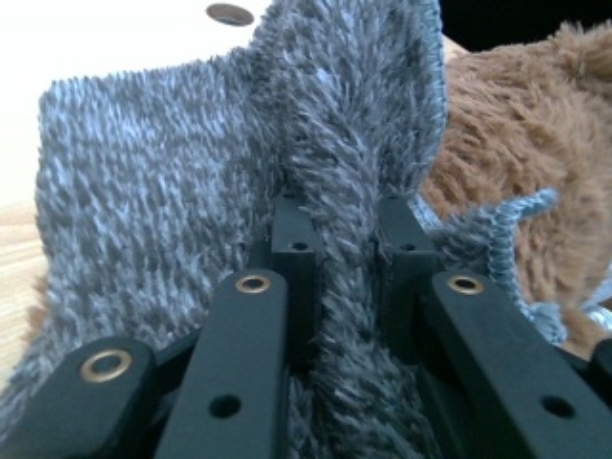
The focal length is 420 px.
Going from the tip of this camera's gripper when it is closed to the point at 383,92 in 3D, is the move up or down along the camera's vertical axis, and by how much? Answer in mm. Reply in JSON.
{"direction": "up", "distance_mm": 31}

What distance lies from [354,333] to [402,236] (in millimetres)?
24

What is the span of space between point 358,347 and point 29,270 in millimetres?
181

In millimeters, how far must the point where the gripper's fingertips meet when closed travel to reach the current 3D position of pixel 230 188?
35

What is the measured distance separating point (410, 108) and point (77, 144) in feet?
0.320

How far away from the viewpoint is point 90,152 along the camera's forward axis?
0.124m

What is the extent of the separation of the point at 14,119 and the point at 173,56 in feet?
0.442

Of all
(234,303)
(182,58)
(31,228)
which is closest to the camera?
(234,303)

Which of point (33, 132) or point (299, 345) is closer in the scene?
point (299, 345)

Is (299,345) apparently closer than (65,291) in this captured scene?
Yes

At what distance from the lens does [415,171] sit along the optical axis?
119 millimetres

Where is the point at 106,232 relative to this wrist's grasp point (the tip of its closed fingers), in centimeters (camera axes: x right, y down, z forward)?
(-6.1, 0.5, 0.8)

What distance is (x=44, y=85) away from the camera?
287mm

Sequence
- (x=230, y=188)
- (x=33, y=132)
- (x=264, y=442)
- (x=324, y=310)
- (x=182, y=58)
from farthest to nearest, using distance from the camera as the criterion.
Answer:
(x=182, y=58) → (x=33, y=132) → (x=230, y=188) → (x=324, y=310) → (x=264, y=442)

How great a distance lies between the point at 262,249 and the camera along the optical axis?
0.313 ft

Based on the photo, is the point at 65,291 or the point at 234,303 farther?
the point at 65,291

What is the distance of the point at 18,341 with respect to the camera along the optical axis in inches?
7.02

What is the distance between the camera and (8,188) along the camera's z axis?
227 mm

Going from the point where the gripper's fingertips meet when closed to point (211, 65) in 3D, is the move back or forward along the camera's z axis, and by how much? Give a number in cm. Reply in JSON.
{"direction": "forward", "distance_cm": 3.3}

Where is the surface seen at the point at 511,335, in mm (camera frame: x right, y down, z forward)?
(31, 16, 62)

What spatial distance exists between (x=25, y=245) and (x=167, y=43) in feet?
0.744

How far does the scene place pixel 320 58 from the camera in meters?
0.100

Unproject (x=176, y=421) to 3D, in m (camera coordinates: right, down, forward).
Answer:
(-0.015, 0.023, 0.049)

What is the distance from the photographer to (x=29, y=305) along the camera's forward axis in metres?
0.189

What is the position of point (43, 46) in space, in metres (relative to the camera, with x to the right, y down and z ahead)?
(-0.200, -0.139, 0.315)

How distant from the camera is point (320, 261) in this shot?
0.089 meters
